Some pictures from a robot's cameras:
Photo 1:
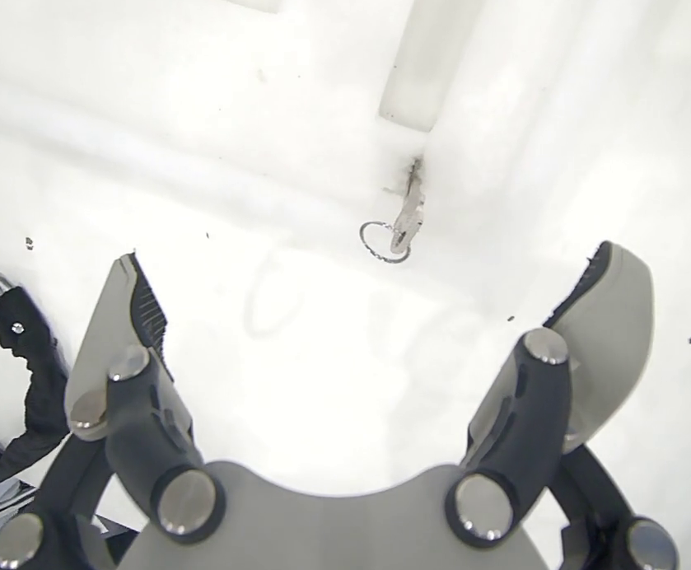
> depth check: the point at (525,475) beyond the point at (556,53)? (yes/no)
no
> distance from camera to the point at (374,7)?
roughly 13.6 centimeters
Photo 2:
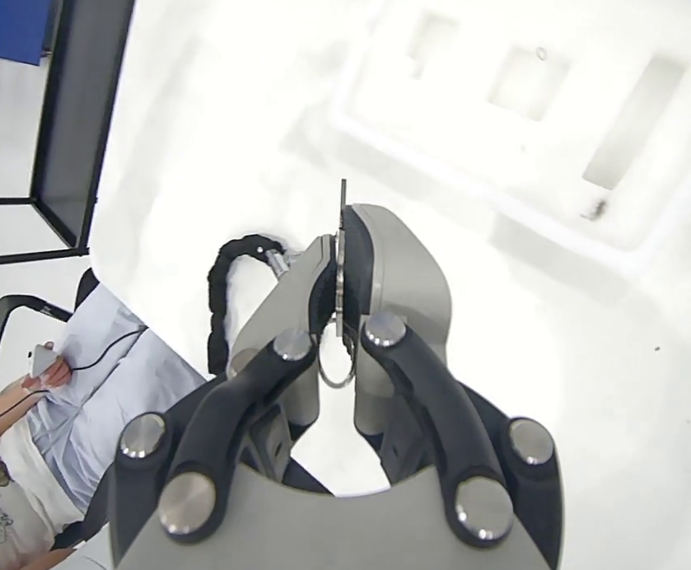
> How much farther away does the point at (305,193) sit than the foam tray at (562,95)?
roughly 16.9 centimeters
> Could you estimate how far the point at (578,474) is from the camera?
roughly 36.4 centimeters
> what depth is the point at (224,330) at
roughly 55.3 centimeters
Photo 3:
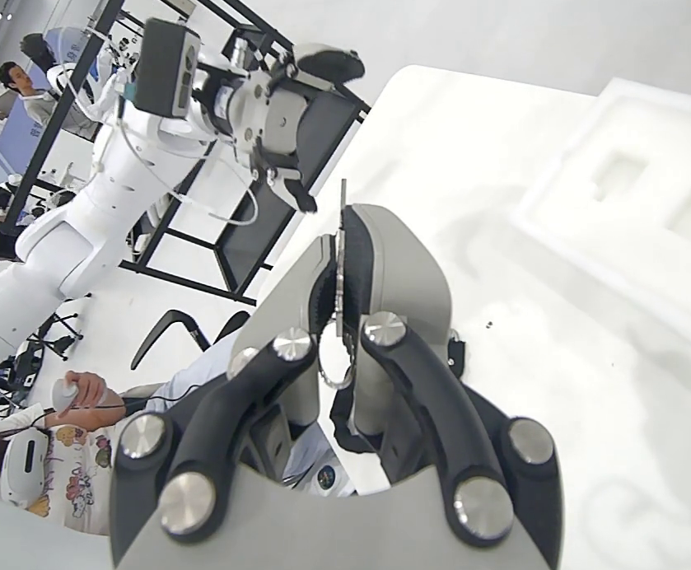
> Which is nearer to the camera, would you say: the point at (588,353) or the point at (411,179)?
the point at (588,353)
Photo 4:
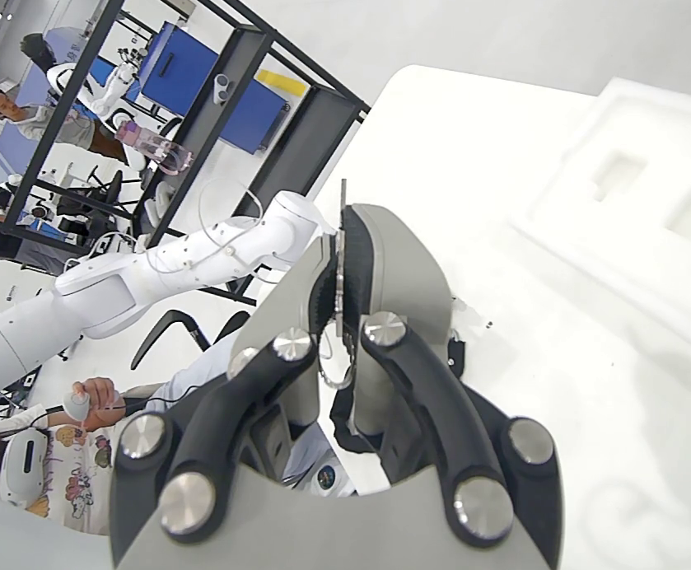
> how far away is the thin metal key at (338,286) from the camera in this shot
roughly 11.8 centimeters
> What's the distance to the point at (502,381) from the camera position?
roughly 46.6 centimeters
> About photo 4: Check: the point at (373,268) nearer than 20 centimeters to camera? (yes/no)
yes
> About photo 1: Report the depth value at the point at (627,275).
roughly 8.7 centimeters
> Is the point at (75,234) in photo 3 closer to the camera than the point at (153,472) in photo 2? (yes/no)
no
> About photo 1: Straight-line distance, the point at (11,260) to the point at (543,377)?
roughly 33.4 centimeters
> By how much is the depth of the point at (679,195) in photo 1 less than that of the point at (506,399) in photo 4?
28.9 centimeters
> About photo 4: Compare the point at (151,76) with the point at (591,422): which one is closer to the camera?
the point at (591,422)
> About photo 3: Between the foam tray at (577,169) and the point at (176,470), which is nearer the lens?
the point at (176,470)
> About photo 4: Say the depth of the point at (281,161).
roughly 145.6 centimeters
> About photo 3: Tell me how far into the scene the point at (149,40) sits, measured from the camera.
roughly 25.4 centimeters
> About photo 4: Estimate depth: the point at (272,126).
roughly 240.9 centimeters
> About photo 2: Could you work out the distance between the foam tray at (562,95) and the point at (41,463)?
roughly 111.2 centimeters
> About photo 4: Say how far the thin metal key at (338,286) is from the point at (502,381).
roughly 40.9 centimeters
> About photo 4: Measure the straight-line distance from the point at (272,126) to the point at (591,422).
roughly 243.0 centimeters
